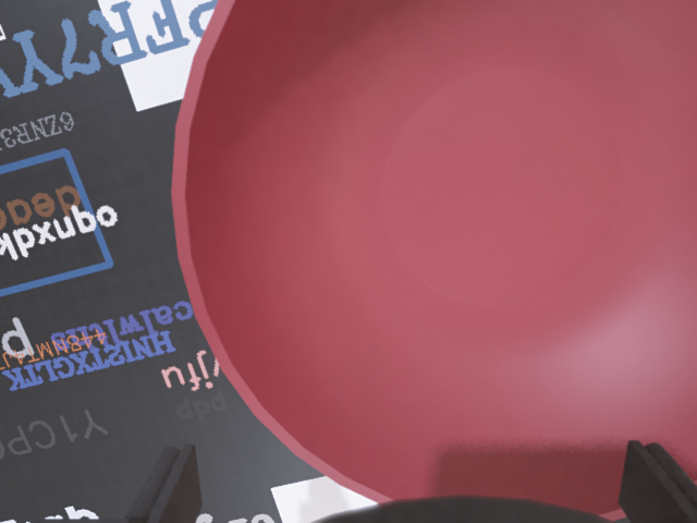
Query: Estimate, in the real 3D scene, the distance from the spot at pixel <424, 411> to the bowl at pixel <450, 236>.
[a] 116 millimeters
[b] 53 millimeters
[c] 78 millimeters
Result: [b]
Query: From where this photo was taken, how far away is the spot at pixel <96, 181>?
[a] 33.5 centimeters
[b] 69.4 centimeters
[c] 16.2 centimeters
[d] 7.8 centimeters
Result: [c]
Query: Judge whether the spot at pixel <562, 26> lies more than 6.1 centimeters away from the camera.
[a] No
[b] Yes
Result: [b]
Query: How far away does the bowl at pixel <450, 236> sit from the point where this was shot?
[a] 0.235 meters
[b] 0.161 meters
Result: [b]
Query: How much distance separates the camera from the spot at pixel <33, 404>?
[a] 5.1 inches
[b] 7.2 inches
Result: [b]
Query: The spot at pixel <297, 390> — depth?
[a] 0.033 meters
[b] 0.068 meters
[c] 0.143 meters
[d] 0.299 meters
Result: [c]
